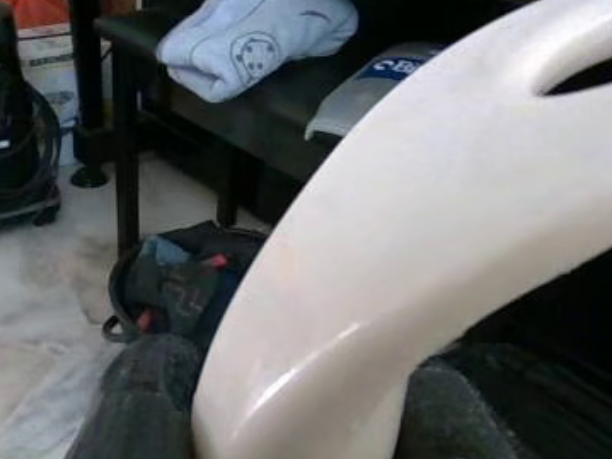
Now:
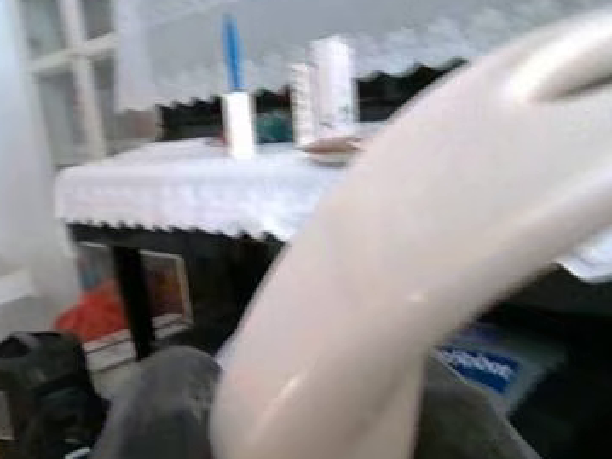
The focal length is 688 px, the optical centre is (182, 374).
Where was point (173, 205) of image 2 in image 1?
out of view
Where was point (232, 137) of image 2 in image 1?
out of view
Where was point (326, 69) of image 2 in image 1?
out of view
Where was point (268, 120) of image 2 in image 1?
out of view
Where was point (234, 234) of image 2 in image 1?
out of view
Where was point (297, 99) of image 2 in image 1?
out of view
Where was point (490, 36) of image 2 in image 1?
out of view
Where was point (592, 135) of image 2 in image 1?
moved
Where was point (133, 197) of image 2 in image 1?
out of view
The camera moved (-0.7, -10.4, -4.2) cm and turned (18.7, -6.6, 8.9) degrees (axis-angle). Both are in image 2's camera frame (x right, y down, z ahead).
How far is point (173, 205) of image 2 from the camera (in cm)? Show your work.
Match in image 1: out of view, so can't triangulate
Depth by eye ≈ 116.1 cm
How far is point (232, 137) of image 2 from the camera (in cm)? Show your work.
Match in image 1: out of view, so can't triangulate
Depth by eye ≈ 109.1 cm
